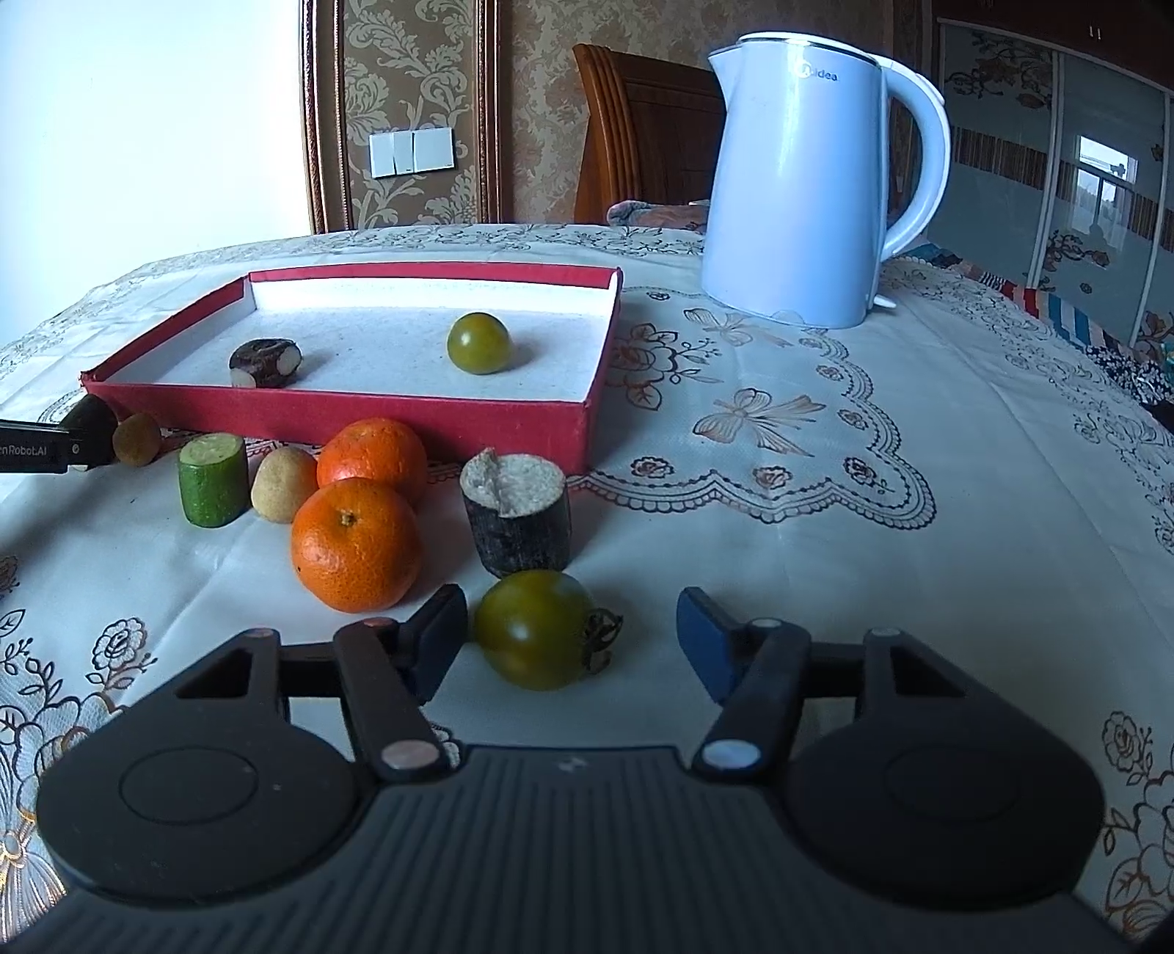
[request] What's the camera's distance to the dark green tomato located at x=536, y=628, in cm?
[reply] 13.2cm
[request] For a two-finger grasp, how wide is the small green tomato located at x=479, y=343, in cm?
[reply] 3.5cm
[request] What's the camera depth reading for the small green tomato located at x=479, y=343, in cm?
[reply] 27.8cm
